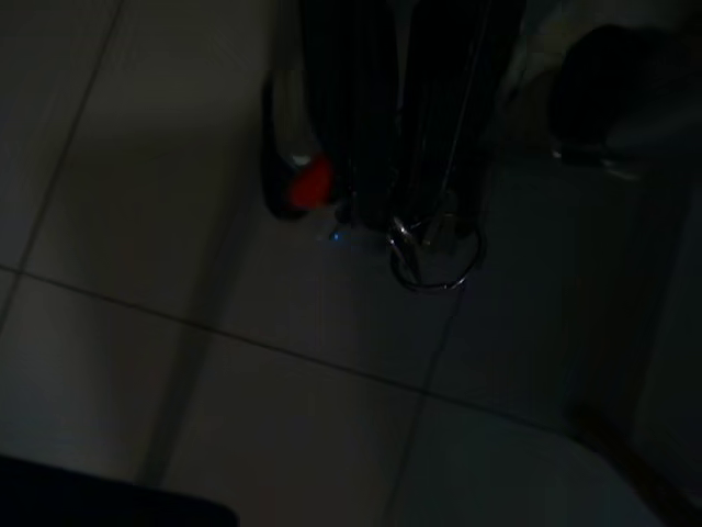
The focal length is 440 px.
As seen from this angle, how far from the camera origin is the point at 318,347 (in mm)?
647

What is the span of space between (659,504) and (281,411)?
489 millimetres

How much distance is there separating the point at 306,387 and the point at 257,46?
1.666ft

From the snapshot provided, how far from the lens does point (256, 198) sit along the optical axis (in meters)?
0.630

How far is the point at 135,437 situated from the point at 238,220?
1.132ft

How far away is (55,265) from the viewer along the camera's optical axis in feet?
1.965

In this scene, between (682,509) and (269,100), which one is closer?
(682,509)

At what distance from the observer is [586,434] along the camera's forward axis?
2.176 feet

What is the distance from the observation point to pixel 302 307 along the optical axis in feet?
2.108

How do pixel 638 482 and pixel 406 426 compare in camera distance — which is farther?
pixel 406 426

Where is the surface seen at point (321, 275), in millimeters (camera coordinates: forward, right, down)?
(645, -42, 8)

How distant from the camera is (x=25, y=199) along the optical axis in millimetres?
595

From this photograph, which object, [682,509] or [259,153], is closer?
[682,509]

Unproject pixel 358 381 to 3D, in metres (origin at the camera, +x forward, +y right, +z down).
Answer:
(0.656, 0.012, 0.170)

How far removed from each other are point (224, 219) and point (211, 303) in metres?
0.124

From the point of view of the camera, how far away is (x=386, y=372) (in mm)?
662

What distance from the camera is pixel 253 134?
2.064 ft
